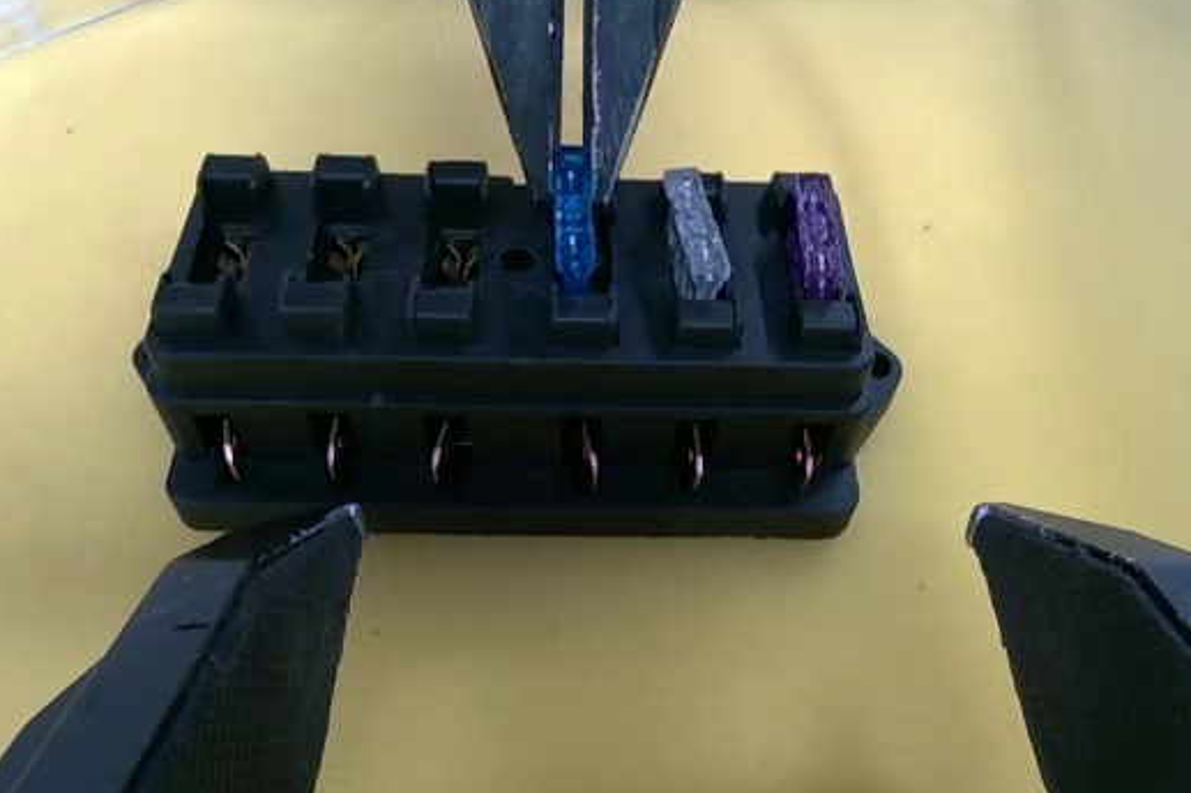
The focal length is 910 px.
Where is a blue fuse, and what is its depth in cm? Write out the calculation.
Location: (572, 222)
Endpoints: (572, 145), (577, 293)
Apparent size = √((577 - 572)² + (293 - 145)²) = 148 px
Real size ≈ 1.9 cm
Distance = focal length · real size / apparent size = 910 · 1.9 / 148 = 11.7 cm
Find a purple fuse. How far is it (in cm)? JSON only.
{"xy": [814, 238], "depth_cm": 11.2}
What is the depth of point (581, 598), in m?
0.120
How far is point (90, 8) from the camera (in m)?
0.189
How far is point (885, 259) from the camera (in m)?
0.154
